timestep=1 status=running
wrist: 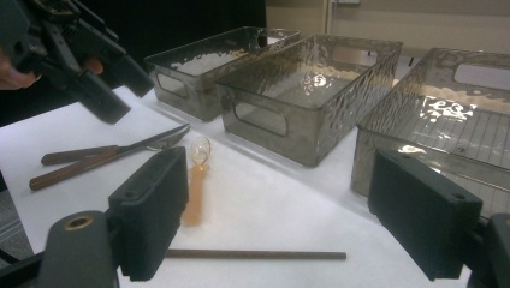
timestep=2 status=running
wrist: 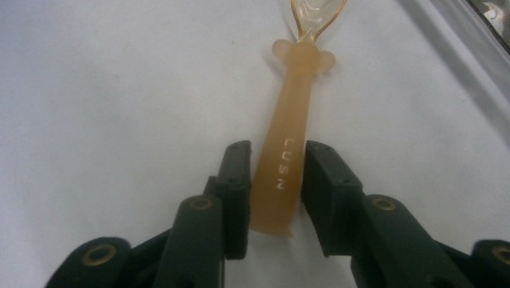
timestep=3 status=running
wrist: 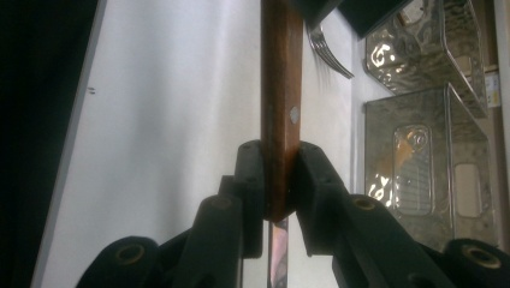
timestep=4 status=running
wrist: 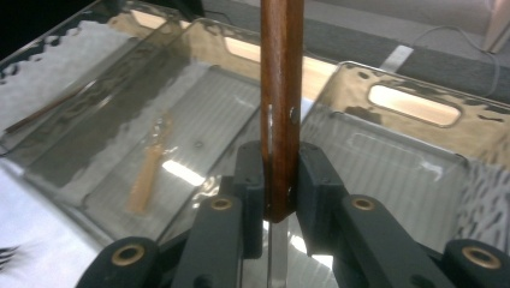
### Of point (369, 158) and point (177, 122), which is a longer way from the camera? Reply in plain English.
Comparing point (369, 158) with point (177, 122), the object at greater depth is point (177, 122).

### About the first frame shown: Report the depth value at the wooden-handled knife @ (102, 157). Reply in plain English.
In camera coordinates, the wooden-handled knife @ (102, 157) has a depth of 33.9 cm.

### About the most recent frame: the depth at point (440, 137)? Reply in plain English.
From where the picture was taken, point (440, 137) is about 26.8 cm away.

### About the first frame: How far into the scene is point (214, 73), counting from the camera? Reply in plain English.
Measured from the camera, point (214, 73) is 37.8 cm away.

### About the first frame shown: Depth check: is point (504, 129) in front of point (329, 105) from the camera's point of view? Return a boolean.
false

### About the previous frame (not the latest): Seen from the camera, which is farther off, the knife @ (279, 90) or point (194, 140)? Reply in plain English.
Between point (194, 140) and the knife @ (279, 90), the one that lies farther from the camera is point (194, 140).

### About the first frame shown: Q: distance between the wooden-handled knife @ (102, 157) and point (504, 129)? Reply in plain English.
Straight-line distance, the wooden-handled knife @ (102, 157) to point (504, 129): 51.5 cm.

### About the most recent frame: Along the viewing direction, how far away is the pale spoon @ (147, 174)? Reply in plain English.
The image puts the pale spoon @ (147, 174) at a depth of 29.4 cm.

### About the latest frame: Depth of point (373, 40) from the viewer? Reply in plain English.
Point (373, 40) has a depth from the camera of 134.9 cm.

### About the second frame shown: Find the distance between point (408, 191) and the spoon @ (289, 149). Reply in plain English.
The spoon @ (289, 149) lies at a distance from point (408, 191) of about 5.8 cm.

